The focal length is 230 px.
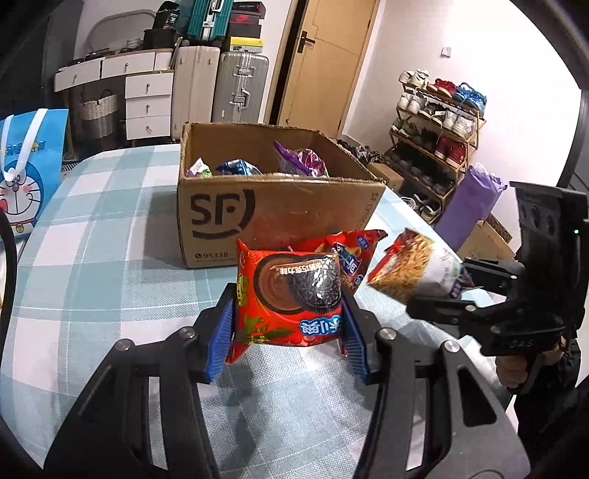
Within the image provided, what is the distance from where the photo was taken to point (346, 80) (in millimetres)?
2144

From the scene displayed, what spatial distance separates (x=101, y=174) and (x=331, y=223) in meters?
0.423

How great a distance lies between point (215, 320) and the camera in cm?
8.2

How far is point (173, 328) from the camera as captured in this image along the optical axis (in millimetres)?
168

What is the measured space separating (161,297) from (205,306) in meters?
0.045

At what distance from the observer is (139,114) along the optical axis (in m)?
1.228

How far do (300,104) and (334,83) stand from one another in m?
0.510

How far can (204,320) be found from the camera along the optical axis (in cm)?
8.2

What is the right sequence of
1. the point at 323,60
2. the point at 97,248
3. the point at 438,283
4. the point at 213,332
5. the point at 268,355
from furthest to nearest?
1. the point at 323,60
2. the point at 97,248
3. the point at 268,355
4. the point at 438,283
5. the point at 213,332

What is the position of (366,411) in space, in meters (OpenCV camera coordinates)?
(0.067, 0.154, 0.139)

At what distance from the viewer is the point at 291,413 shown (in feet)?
0.441

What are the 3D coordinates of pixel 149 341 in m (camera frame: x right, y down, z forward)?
(-0.118, 0.095, 0.150)

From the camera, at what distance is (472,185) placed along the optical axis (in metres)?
1.102

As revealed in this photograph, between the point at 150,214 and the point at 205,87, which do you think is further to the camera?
the point at 205,87

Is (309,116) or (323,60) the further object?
(309,116)

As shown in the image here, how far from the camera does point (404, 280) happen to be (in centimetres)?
14.8

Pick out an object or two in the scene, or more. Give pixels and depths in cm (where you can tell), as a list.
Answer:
- open cardboard box (272, 217): 20.7 cm
- table (92, 258)
- red cookie packet (289, 297): 9.8 cm

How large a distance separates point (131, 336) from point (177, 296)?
0.206 feet
